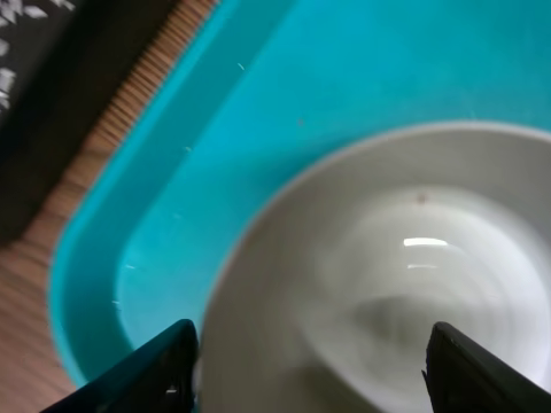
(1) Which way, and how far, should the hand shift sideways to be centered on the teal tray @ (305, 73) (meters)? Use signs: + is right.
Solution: -0.002
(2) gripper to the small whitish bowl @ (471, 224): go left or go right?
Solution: right
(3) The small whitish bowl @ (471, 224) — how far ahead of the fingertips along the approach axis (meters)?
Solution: 0.036
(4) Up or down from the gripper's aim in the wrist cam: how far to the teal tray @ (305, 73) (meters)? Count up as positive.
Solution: 0.058
